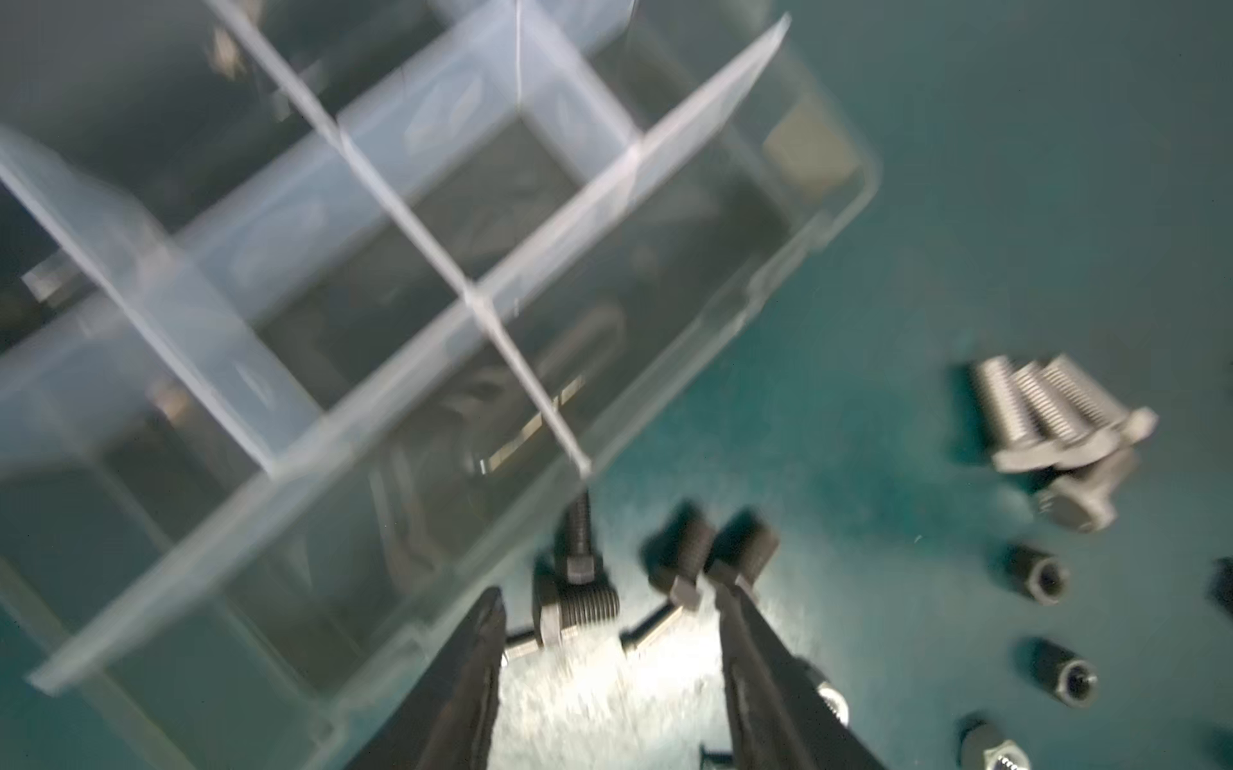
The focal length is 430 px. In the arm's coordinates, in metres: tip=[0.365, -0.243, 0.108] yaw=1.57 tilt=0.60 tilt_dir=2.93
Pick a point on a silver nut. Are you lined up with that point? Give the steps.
Silver nut: at (682, 591)
Going straight down, the gripper lands at: (576, 529)
Offset right in the picture ≈ 0.044 m
Offset up in the picture ≈ -0.024 m
Picture right, in the arm's axes = (cos(yaw), sin(yaw)) = (cos(1.57), sin(1.57)) = (0.001, 1.000)
Picture up, in the arm's axes = (-sin(yaw), cos(yaw)) = (-1.000, 0.001)
Move = offset right × picture right + offset up × picture up = 0.044 × (0.001, 1.000) + (-0.024) × (-1.000, 0.001) = (0.024, 0.044) m
New position = tip + move = (0.365, -0.243) + (0.024, 0.044) = (0.389, -0.199) m
Distance to move = √(0.024² + 0.044²) = 0.050 m
Lined up (within 0.02 m)? 0.050 ≥ 0.02, so no
